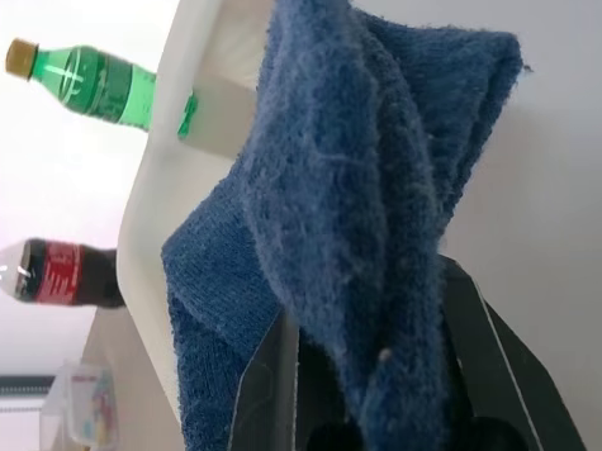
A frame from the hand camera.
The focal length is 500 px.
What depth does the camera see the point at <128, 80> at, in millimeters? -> About 448 millimeters
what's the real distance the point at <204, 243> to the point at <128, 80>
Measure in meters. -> About 0.381 meters
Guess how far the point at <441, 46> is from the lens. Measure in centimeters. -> About 8.6 centimeters
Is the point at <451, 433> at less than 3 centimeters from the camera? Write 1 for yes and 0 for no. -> 0
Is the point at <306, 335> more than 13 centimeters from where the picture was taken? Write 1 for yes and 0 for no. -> 0
